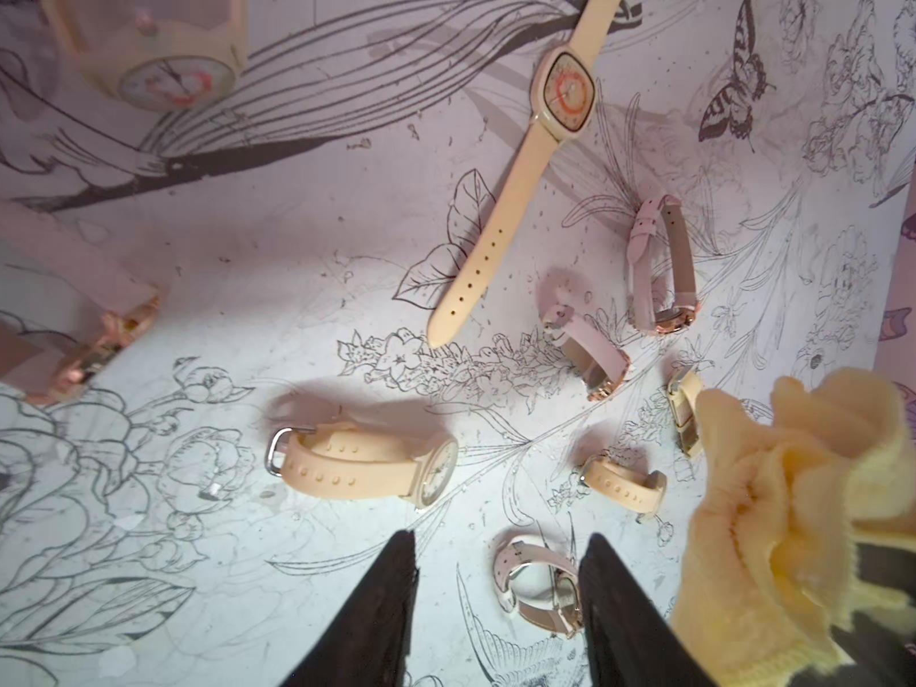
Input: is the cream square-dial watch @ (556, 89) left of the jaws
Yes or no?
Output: No.
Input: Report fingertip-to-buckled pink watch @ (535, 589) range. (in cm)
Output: 18.5 cm.
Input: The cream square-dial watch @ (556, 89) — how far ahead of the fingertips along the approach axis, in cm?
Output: 14.9 cm.
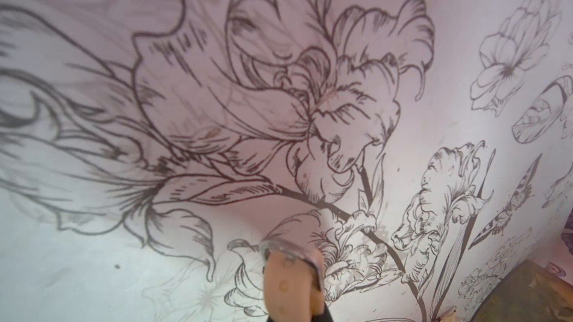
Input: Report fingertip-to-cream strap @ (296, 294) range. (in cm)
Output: 2.6 cm.
